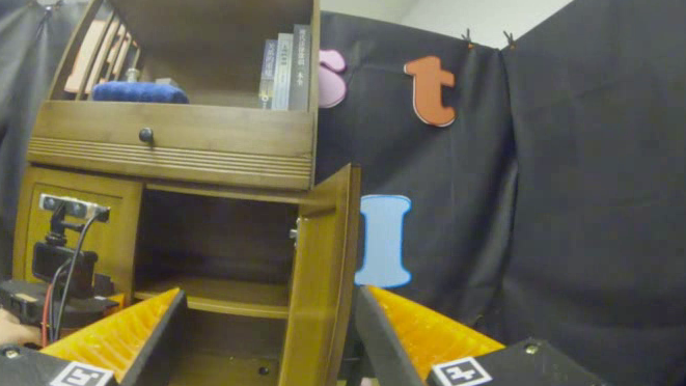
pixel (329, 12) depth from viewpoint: 106cm
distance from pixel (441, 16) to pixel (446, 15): 8cm
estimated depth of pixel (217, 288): 65cm
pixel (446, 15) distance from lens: 197cm
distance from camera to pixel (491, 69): 115cm
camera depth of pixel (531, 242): 91cm
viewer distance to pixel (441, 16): 203cm
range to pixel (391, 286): 91cm
